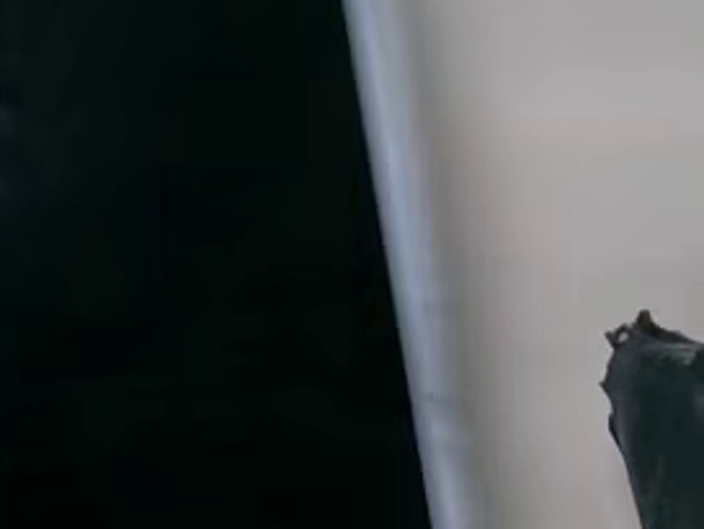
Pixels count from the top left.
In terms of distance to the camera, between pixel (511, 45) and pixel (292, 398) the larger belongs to pixel (511, 45).
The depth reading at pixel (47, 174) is 11 cm.
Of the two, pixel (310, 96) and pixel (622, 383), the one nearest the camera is pixel (622, 383).
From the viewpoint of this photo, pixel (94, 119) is 11 cm away.
